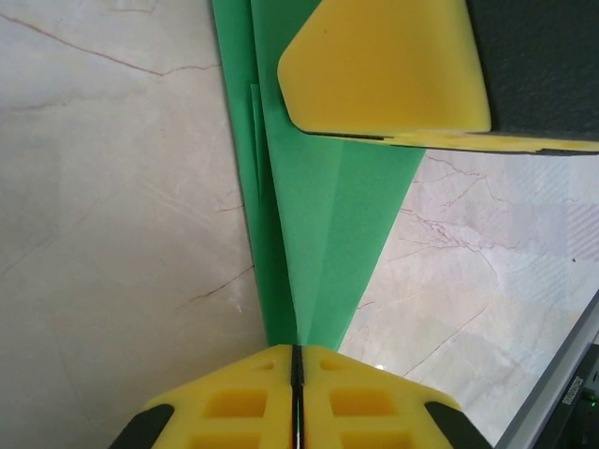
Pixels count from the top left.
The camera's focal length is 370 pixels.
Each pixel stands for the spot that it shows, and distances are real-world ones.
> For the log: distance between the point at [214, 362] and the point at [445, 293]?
around 0.114 m
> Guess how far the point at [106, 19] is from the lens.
around 0.069 m
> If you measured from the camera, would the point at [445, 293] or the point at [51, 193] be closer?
the point at [51, 193]
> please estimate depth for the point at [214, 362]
around 0.089 m
